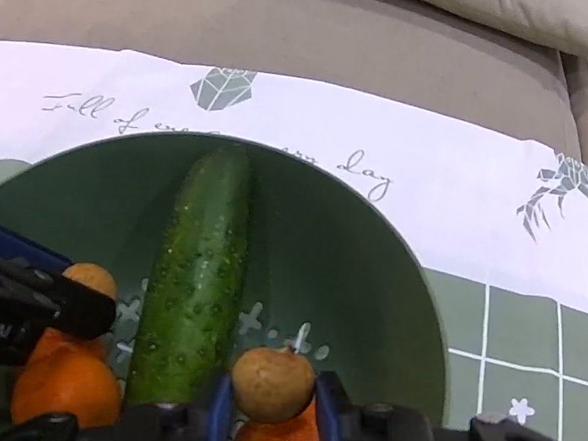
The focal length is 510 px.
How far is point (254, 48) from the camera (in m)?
0.420
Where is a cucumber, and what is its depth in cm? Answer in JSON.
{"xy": [197, 279], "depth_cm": 18.5}
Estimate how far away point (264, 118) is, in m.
0.356
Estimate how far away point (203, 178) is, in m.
0.199
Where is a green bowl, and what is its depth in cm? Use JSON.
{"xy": [328, 263], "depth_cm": 21.9}
